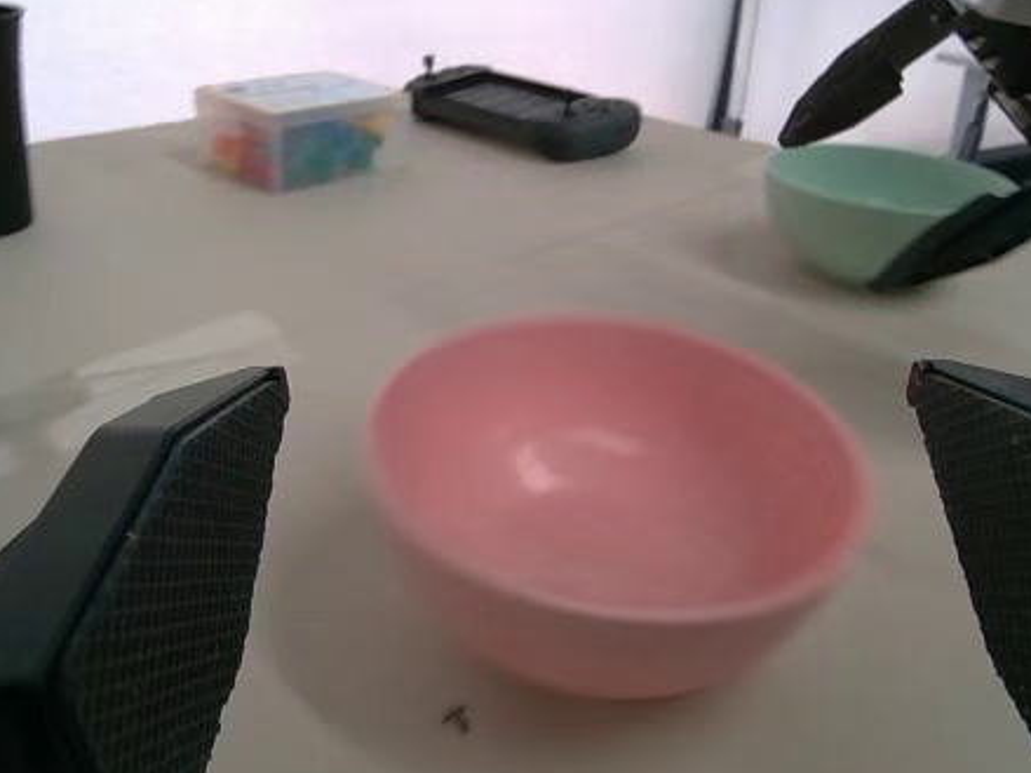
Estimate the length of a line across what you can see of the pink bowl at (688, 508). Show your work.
Physical size ≈ 12.1 cm
Opposite edges: (381, 508), (867, 508)
Size in pixels = 867 - 381 = 486 px
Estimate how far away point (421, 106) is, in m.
0.796
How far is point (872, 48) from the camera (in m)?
0.334
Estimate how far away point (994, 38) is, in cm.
30.5
